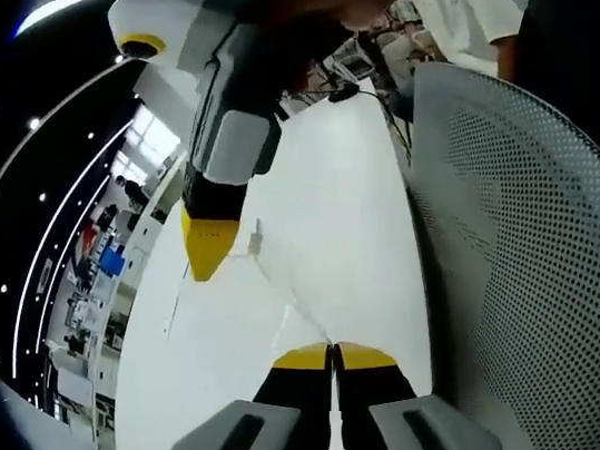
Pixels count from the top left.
Looking at this photo, what's the depth of pixel (519, 216)?
=> 3.9 inches
What's the camera depth reading for the white tabletop at (334, 199)?
=> 14.4 inches
Taking depth into account, what's the distance between the white tabletop at (334, 199) and pixel (492, 217)?
=> 10.1 inches
Where along the depth axis is pixel (468, 197), counting from the camera?
=> 6.1 inches
distance from camera to pixel (492, 217)?
=> 5.0 inches
